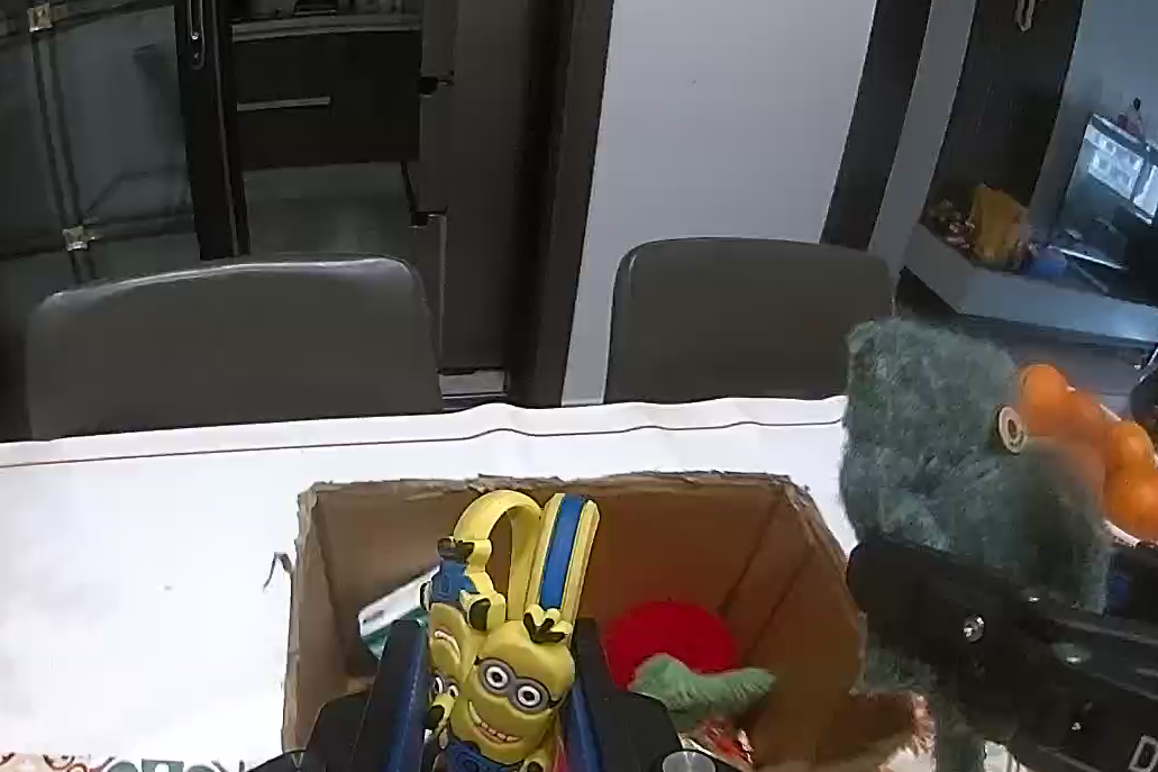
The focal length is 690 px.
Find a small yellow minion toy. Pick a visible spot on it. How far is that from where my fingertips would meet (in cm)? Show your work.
Where the fingertips would meet: pixel (489, 646), depth: about 13.1 cm
Small yellow minion toy: pixel (501, 663), depth: about 10.1 cm
Ahead = object depth - fingertip depth = 10.1 - 13.1 = -3.0 cm
Right of the fingertips: about 0.2 cm
Down from the fingertips: about -0.5 cm
Straight-line distance = sqrt(ahead^2 + right^2 + down^2) = sqrt((-3.0)^2 + 0.2^2 + (-0.5)^2) = 3.0 cm
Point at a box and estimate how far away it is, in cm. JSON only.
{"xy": [738, 546], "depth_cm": 34.6}
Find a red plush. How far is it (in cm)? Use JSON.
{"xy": [664, 627], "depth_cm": 35.3}
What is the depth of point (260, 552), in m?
0.458
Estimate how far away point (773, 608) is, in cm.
33.5
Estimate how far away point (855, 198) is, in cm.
267.8
